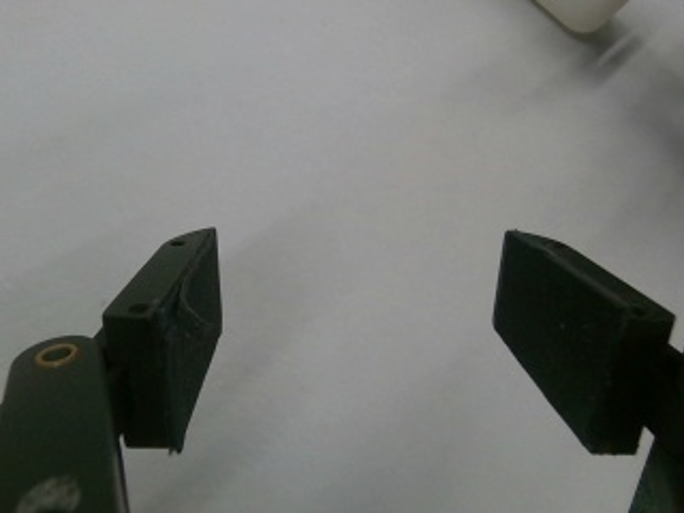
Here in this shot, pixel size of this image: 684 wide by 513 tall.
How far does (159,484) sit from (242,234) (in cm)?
8.9

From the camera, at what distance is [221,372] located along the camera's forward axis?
0.151 metres

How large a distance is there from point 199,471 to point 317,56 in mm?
198

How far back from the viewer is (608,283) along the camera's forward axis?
0.083 metres

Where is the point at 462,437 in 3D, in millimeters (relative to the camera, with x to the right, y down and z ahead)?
(44, 67, 174)

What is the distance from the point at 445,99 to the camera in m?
0.261

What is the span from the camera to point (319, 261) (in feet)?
0.604

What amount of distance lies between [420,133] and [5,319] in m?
0.195

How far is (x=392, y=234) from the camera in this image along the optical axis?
205 mm

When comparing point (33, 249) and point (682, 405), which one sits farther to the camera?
point (33, 249)

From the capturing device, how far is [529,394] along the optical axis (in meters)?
0.195

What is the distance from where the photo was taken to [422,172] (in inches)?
9.01

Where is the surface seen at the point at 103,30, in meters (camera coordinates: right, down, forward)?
(-0.104, -0.098, 0.194)

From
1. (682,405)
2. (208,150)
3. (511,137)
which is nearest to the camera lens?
(682,405)

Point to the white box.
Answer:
(580, 9)

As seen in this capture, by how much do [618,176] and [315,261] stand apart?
21.4 cm

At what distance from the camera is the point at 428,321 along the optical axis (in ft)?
0.629

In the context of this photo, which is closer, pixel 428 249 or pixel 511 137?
pixel 428 249
